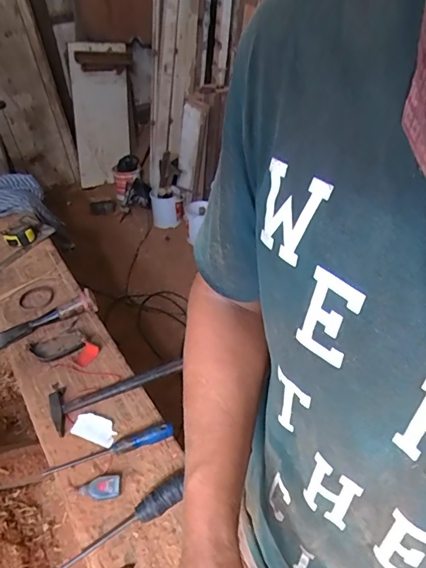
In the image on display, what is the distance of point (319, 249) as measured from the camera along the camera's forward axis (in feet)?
0.84

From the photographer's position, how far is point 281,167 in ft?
0.90

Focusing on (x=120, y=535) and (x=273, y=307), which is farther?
(x=120, y=535)

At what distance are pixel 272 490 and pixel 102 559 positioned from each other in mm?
386

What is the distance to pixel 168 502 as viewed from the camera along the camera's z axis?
667mm

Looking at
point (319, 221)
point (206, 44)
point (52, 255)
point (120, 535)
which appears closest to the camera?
point (319, 221)

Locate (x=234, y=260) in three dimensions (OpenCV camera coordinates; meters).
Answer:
(0.019, -0.021, 0.391)

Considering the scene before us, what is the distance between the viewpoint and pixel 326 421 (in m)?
0.30

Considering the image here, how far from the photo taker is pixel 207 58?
2621 mm

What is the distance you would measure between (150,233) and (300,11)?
2.30 metres

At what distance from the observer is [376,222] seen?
224mm

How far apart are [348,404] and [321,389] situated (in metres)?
0.02

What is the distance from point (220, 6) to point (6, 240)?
203.7cm

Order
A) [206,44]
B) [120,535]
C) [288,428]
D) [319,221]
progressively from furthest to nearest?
[206,44] > [120,535] > [288,428] > [319,221]

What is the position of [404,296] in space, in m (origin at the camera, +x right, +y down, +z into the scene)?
(0.098, 0.007, 0.223)

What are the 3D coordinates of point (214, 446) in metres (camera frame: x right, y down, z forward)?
(0.002, 0.139, 0.373)

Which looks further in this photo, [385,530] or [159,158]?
[159,158]

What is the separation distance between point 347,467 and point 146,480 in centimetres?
50.7

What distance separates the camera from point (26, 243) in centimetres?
120.9

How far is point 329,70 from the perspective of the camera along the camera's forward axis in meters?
0.24

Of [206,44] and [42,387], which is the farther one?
[206,44]

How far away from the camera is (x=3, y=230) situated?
1253 millimetres

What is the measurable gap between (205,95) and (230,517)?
2.42 m
